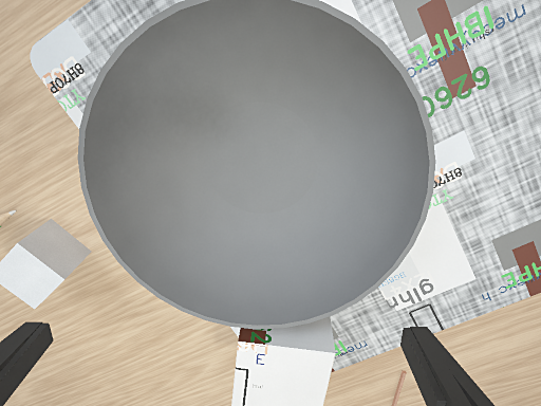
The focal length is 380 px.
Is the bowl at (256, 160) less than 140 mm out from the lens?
no
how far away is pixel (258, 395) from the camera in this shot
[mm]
246
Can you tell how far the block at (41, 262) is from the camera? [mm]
245
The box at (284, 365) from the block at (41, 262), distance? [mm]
171
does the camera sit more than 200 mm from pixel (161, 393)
yes
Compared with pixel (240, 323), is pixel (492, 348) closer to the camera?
no
